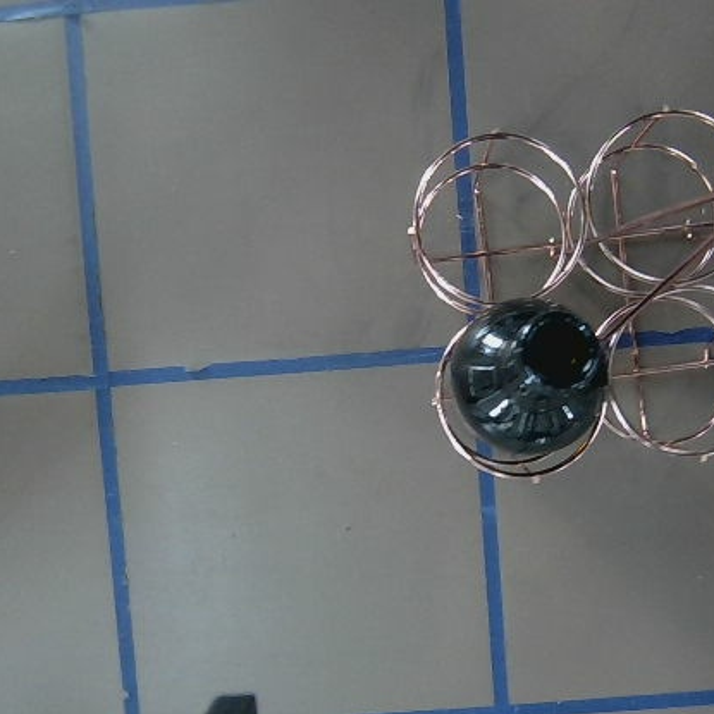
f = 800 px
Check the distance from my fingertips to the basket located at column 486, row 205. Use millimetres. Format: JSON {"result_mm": 397}
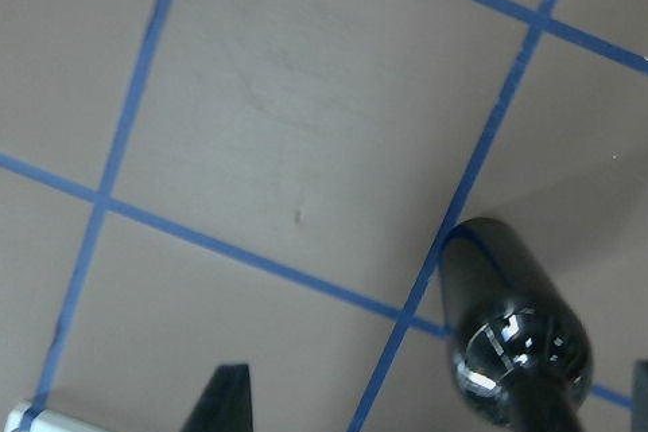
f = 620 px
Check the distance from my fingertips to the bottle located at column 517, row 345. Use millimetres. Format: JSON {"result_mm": 150}
